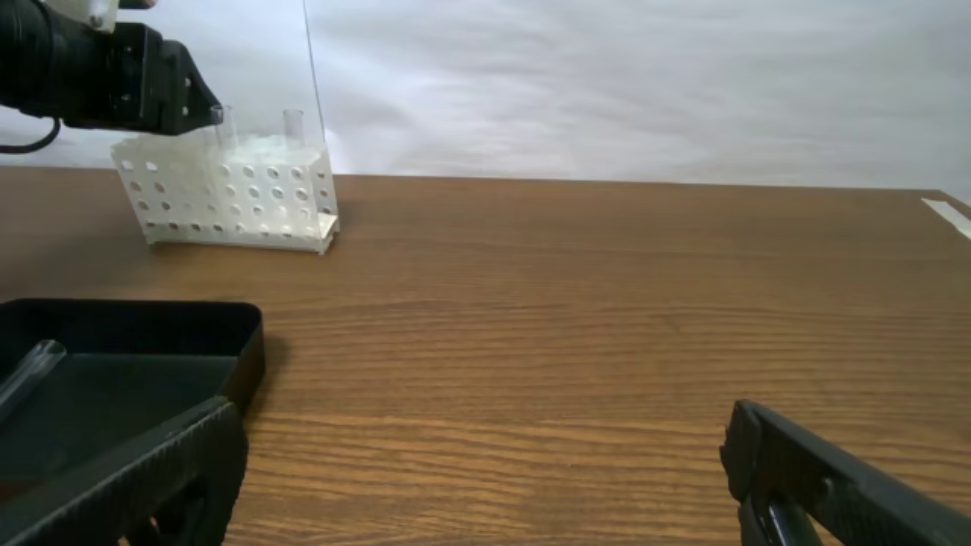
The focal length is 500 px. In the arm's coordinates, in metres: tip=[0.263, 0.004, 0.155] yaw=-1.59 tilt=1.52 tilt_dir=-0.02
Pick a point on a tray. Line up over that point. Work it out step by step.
Tray: pixel (229, 342)
Spot straight below the gripper: below the picture
Offset right in the picture ≈ -0.175 m
Offset up in the picture ≈ 0.196 m
Picture right, in the arm's axes = (cos(yaw), sin(yaw)) = (cos(-1.59), sin(-1.59)) = (-0.019, -1.000)
Picture up, in the arm's axes = (-sin(yaw), cos(yaw)) = (1.000, -0.019)
Move = offset right × picture right + offset up × picture up = -0.175 × (-0.019, -1.000) + 0.196 × (1.000, -0.019) = (0.199, 0.171) m
Target = tip + move = (0.263, 0.004) + (0.199, 0.171) = (0.462, 0.175) m
Length of the move = √(0.199² + 0.171²) = 0.262 m
Lined up already (within 0.02 m)? 0.262 ≥ 0.02, so no
